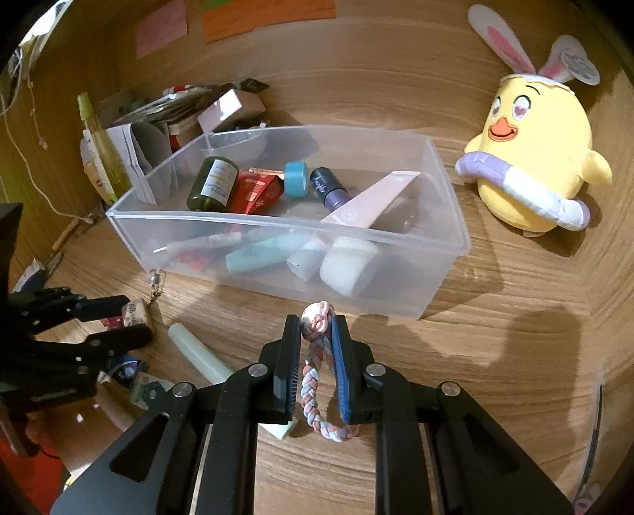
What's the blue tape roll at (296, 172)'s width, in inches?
About 1.0 in

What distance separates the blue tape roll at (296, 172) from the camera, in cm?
About 23.0 cm

